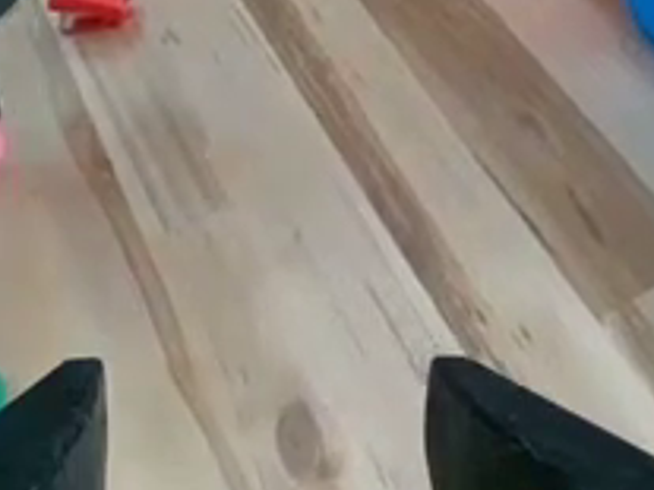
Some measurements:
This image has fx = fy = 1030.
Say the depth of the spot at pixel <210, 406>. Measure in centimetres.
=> ~38.3cm.
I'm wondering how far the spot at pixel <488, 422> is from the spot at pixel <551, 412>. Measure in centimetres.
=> ~0.6cm.
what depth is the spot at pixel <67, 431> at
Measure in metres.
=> ~0.084m.
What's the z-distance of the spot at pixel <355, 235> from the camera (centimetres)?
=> ~40.8cm.
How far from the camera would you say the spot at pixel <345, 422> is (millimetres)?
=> ~370mm.
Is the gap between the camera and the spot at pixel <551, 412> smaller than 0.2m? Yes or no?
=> Yes.
